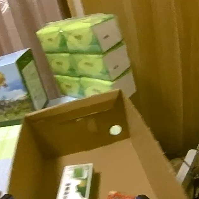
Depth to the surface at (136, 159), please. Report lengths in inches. About 19.2in.
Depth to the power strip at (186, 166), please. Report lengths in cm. It's 74.9cm away.
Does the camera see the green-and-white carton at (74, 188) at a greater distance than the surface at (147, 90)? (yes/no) no
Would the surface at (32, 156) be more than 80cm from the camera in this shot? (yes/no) no
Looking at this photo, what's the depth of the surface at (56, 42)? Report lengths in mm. 703mm or so.
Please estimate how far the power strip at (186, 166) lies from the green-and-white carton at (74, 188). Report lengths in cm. About 48.8cm, straight-line.
